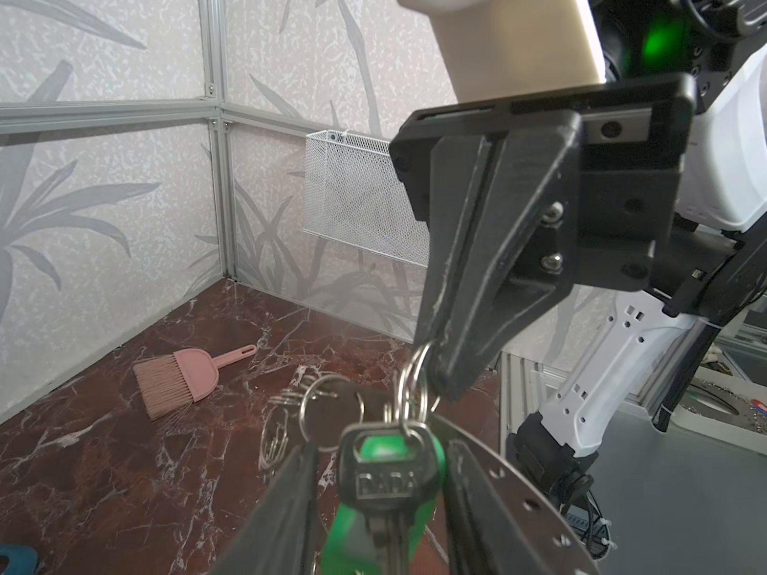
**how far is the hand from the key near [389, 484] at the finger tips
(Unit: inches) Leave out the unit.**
0.6

